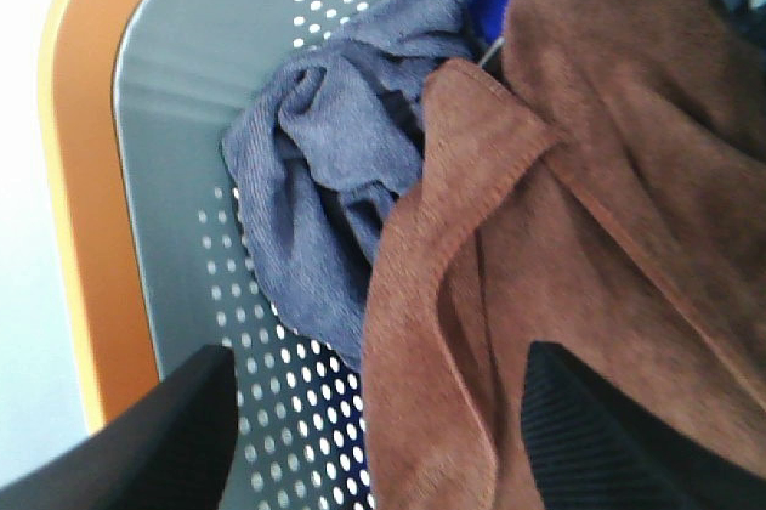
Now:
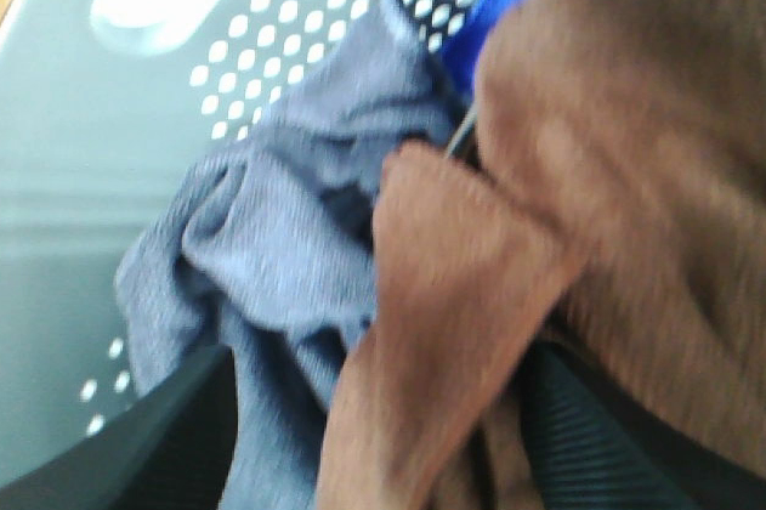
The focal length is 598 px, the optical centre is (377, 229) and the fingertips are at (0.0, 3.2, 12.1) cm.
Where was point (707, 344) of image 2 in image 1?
[637, 188]
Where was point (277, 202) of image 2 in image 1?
[350, 94]
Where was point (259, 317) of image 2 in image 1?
[327, 177]
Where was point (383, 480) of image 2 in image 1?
[422, 254]
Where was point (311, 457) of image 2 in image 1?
[354, 283]
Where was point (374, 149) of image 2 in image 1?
[417, 68]
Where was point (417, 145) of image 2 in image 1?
[460, 58]
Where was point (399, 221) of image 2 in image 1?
[446, 105]
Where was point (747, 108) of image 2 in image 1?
[671, 51]
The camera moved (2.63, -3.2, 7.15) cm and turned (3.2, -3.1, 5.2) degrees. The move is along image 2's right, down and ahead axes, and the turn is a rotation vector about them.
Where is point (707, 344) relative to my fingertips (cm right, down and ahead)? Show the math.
Match in image 1: (637, 188)
Lens distortion: small
Without the rotation = (637, 188) rotated by (-3.2, 3.1, -5.2) degrees = (672, 195)
Shift in y = 195 - 344 = -149 px
Pixels from centre = 195 - 229 = -34 px
Depth = (focal length * move down - pixels from centre * move ahead) / shift = (598 * (-3.2) - (-34) * 7.15) / (-149) = (-1913.6 - (-243.1)) / (-149) = -1670.5 / (-149) = 11.2 cm
Right of the camera = (x - centre x) * depth / focal length = (707 - 377) * 11.2 / 598 = 6.2 cm
Down from the camera = (y - centre y) * depth / focal length = (344 - 229) * 11.2 / 598 = 2.2 cm
From the fingertips = (right, down, depth) - fingertips = (6.2, 2.2, 11.2) - (0.0, 3.2, 12.1) = (6.2, -1.0, -0.9) cm
Would closing now pinch that exact spot? no
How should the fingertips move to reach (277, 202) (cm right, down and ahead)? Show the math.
Match in image 1: (350, 94)
Lens distortion: small
Without the rotation = (350, 94) rotated by (-3.2, 3.1, -5.2) degrees = (372, 130)
Shift in x = 372 - 277 = 95 px
Pixels from centre = 372 - 377 = -5 px
Depth = (focal length * move right - pixels from centre * move ahead) / shift = (598 * 2.63 - (-5) * 7.15) / 95 = (1572.74 - (-35.75)) / 95 = 1608.49 / 95 = 16.9 cm
Right of the camera = (x - centre x) * depth / focal length = (277 - 377) * 16.9 / 598 = -2.8 cm
Down from the camera = (y - centre y) * depth / focal length = (202 - 229) * 16.9 / 598 = -0.8 cm
From the fingertips = (right, down, depth) - fingertips = (-2.8, -0.8, 16.9) - (0.0, 3.2, 12.1) = (-2.8, -4.0, 4.8) cm
Would closing now pinch that exact spot? no
